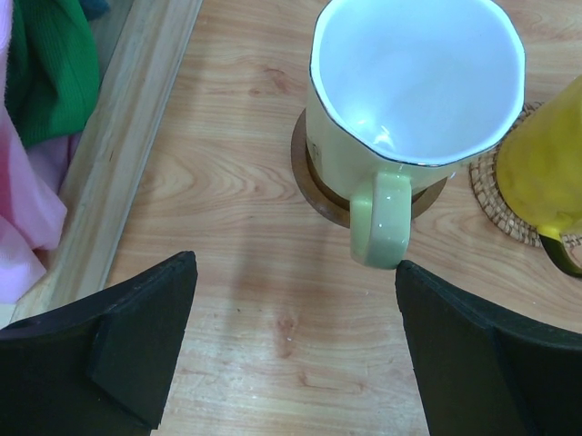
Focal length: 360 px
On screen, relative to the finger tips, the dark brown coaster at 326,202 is higher.
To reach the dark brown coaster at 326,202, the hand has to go right.
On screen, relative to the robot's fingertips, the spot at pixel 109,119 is higher.
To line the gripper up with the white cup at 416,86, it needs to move 6 cm to the right.
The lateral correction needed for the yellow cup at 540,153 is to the right.
